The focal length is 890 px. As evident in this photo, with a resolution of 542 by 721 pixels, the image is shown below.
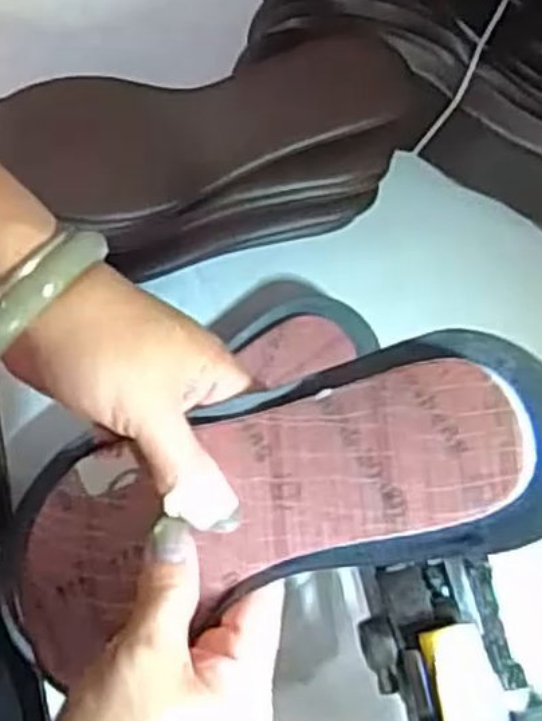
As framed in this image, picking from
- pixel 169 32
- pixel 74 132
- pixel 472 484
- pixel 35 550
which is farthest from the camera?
pixel 169 32

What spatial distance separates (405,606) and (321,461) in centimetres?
8.7

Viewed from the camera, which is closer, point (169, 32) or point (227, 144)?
point (227, 144)

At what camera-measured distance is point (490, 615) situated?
43.6 cm

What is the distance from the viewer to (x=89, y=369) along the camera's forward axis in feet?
1.064

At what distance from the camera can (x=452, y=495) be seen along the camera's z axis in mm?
326

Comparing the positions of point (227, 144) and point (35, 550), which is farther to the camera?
point (227, 144)

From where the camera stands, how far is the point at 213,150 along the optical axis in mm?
520

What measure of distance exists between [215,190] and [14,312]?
196mm

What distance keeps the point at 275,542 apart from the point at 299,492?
0.070ft

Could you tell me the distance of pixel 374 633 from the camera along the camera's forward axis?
1.287ft

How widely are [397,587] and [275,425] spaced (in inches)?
3.79

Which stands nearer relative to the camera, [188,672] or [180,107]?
[188,672]

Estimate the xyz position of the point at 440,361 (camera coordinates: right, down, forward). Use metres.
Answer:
(0.060, -0.001, 0.327)

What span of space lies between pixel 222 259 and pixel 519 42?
0.747 feet

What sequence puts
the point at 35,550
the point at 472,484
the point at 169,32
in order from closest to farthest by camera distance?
the point at 472,484 < the point at 35,550 < the point at 169,32

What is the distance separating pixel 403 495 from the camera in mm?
335

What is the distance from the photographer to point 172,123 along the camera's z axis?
0.502m

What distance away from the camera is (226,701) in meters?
0.324

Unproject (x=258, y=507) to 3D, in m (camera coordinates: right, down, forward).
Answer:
(-0.006, 0.056, 0.357)

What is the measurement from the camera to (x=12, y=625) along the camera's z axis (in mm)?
508

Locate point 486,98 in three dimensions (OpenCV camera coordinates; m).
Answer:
(0.129, -0.159, 0.533)

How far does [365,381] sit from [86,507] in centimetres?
13.8
